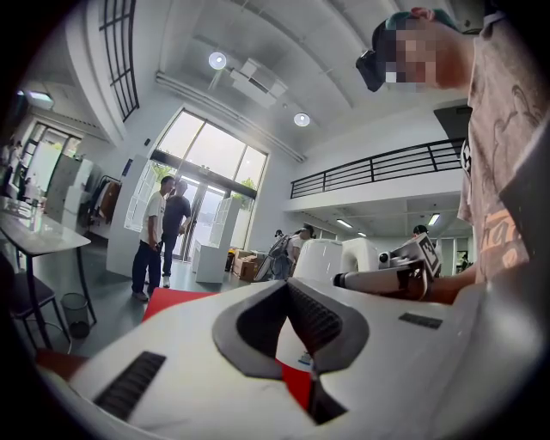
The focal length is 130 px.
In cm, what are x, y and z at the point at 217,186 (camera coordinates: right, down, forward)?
(-165.8, -83.3, 323.4)

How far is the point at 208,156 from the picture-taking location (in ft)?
9.96

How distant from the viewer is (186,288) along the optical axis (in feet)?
4.84

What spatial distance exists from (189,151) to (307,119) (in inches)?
129.64

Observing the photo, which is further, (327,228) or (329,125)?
(327,228)

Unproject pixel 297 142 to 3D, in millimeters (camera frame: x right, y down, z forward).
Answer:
(686, -2881, 4494)

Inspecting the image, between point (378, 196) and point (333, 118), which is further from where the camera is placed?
point (333, 118)

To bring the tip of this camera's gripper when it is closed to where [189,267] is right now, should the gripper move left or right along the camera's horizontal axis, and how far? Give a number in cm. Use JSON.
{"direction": "left", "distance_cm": 190.4}

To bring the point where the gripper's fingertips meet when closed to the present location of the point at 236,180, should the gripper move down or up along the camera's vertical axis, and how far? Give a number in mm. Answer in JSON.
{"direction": "up", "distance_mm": 1109}

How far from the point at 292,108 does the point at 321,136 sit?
1402 mm

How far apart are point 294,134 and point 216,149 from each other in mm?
2839

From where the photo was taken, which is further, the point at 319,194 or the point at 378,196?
the point at 319,194

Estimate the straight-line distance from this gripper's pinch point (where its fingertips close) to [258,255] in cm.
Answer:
320.9

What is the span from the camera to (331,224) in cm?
546.5

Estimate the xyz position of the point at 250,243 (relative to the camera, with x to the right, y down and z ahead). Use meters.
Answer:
(-0.807, 0.715, 3.498)

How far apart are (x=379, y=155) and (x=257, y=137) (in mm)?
3429

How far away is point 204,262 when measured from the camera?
6.614 ft

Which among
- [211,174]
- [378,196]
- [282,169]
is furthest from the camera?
[282,169]

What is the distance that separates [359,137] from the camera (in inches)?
113.80

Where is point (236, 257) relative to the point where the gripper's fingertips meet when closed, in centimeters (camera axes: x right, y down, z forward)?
(-102.8, 88.9, 281.3)

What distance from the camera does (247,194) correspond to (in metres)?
3.66

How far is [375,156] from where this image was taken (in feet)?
7.96

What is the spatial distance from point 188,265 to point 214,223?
1.13 meters

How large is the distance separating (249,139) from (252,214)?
2302mm

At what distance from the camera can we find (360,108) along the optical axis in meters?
2.79

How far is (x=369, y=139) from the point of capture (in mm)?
2640

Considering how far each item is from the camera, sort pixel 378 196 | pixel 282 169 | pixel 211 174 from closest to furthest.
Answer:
pixel 378 196
pixel 211 174
pixel 282 169
